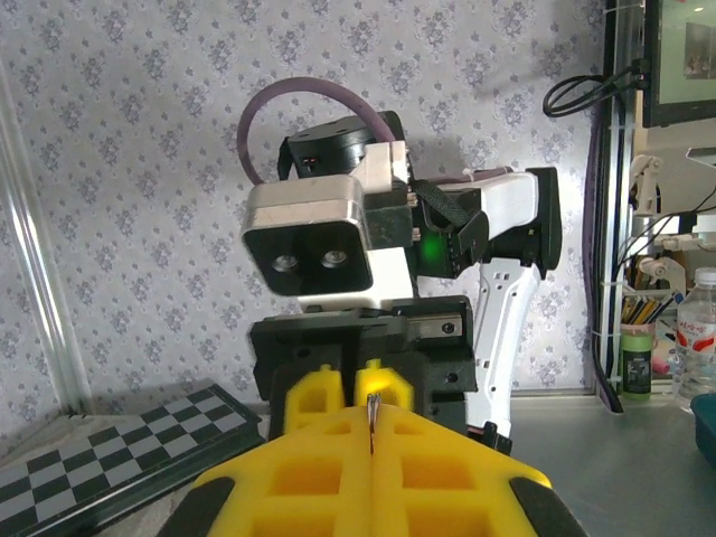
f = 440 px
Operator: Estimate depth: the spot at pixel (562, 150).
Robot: 68.6 centimetres.
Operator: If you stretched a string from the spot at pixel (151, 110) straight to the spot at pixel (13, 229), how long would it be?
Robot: 34.2 centimetres.
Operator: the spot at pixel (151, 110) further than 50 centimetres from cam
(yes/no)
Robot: Yes.
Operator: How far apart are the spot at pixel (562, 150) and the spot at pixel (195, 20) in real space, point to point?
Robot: 62.6 centimetres.
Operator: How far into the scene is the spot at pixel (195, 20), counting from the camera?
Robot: 70.8 centimetres.
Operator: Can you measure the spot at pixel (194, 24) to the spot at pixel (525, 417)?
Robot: 84.1 centimetres.
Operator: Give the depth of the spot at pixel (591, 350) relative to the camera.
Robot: 75.0 centimetres.
